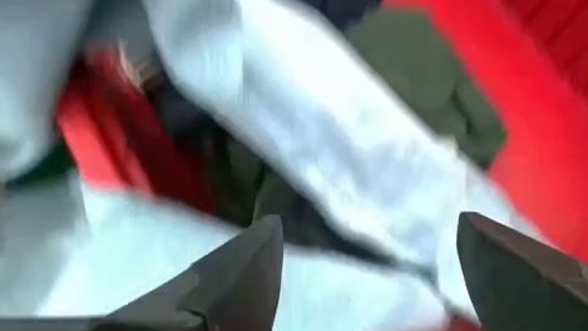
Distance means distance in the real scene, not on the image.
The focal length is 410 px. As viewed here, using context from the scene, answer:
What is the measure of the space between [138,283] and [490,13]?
17.37 inches

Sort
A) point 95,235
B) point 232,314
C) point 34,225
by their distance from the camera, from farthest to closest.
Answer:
1. point 34,225
2. point 95,235
3. point 232,314

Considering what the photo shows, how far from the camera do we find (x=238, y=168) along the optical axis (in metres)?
0.35

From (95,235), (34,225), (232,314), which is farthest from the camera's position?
(34,225)

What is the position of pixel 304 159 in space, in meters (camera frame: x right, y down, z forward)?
(0.007, -0.004, 0.270)

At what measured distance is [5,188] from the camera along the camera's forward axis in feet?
1.03

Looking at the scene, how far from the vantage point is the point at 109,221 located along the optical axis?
0.20 meters

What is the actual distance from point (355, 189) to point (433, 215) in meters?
0.06

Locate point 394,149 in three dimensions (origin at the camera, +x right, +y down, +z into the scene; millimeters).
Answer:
(68, -11, 270)

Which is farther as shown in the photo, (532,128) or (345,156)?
(532,128)

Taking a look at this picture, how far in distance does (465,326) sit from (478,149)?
0.16 metres

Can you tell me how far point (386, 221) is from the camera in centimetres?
27.8

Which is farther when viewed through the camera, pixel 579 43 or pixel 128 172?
pixel 579 43

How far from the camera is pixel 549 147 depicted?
0.39 meters

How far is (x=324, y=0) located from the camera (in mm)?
392

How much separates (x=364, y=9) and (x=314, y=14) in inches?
2.05

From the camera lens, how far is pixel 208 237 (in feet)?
0.66

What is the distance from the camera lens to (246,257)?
78 mm

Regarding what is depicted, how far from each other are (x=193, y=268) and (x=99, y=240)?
148 mm

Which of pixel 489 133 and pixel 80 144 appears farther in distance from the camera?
pixel 489 133

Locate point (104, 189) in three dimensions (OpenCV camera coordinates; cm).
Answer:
(-9.4, 1.2, 21.1)

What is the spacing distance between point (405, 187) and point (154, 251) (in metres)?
0.17

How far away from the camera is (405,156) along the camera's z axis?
272 millimetres
